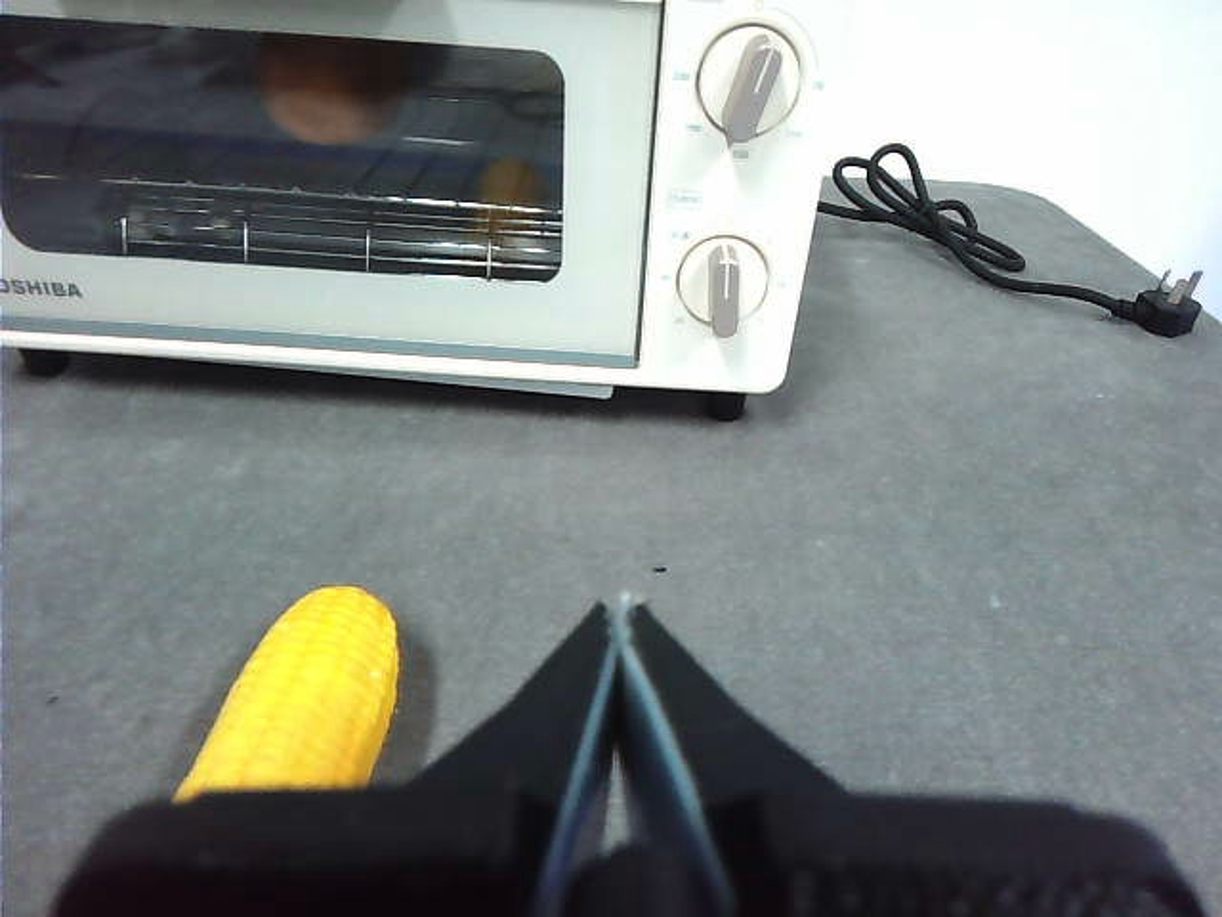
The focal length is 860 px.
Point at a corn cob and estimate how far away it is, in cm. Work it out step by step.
Pixel: (306, 698)
Edge pixels: (237, 677), (381, 752)
Span in the image = sqrt((381 - 237)^2 + (752 - 677)^2) = 162 px
Physical span ≈ 4.1 cm
Distance from the camera = focal length * physical span / span in the image = 860 * 4.1 / 162 = 21.8 cm
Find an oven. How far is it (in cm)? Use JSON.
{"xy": [615, 232], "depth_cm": 33.9}
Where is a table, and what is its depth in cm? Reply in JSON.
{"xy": [917, 497], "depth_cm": 36.7}
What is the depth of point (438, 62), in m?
0.310
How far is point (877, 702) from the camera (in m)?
0.273
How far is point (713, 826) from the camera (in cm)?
7.1
